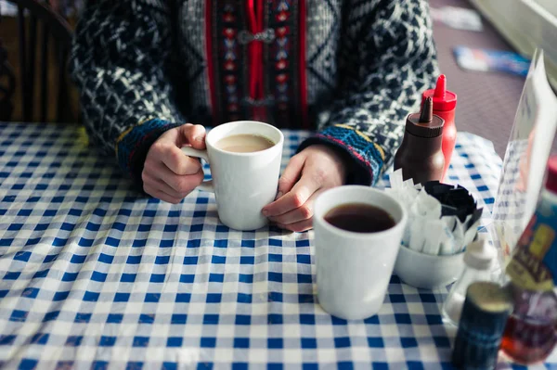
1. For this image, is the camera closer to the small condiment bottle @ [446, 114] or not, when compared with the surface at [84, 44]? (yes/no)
yes
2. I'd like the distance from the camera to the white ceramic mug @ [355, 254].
745 mm
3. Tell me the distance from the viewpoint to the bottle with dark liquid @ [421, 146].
871 mm
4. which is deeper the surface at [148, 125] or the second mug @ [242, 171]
the surface at [148, 125]
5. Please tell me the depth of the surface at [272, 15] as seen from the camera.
1107 mm
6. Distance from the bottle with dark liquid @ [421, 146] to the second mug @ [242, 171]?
197 mm
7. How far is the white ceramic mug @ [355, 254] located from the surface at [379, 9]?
457 mm
